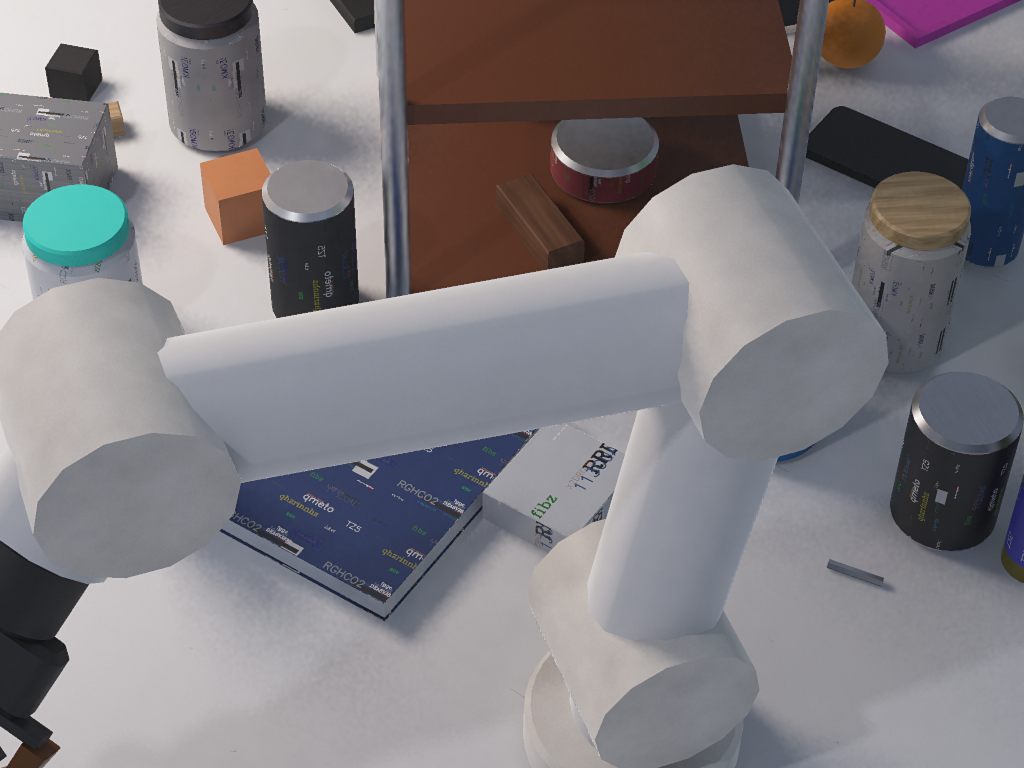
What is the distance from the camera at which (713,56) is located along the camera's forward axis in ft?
5.103

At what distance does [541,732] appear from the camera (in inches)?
53.55

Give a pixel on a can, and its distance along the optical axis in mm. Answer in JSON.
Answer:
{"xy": [955, 460], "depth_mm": 1437}

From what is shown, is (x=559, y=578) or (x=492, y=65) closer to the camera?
(x=559, y=578)

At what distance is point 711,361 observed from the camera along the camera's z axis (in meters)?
1.080

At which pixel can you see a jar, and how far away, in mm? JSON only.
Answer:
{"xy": [913, 263], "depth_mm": 1537}

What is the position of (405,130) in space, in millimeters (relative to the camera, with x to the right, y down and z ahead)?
(-74, -176, 1522)

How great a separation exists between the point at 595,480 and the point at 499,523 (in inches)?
2.87

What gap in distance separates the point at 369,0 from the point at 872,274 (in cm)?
56.7

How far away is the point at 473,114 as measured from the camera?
152.3 cm

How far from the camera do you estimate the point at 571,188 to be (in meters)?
1.716

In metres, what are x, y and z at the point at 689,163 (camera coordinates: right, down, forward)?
(0.142, -0.177, 1.755)

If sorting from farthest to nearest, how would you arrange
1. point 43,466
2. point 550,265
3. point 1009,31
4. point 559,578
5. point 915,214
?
point 1009,31 > point 550,265 > point 915,214 > point 559,578 > point 43,466

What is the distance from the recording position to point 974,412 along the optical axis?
144.9cm

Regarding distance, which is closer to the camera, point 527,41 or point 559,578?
point 559,578

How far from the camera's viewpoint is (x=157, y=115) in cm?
181.2

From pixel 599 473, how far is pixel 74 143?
49.8 cm

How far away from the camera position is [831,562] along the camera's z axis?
1.493m

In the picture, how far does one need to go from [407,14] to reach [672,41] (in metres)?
0.192
